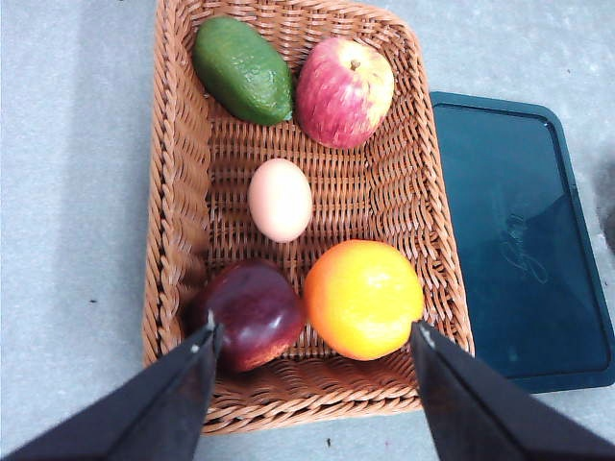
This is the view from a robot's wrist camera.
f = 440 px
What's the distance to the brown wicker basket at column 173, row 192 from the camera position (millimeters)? Approx. 257 millimeters
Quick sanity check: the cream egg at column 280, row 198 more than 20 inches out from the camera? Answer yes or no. No
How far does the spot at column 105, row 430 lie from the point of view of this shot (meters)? Approx. 0.075 meters
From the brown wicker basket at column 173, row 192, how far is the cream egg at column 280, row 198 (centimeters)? Approx. 6.9 centimeters
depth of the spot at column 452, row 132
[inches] Approx. 16.2 inches
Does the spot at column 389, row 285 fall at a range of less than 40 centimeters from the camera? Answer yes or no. Yes
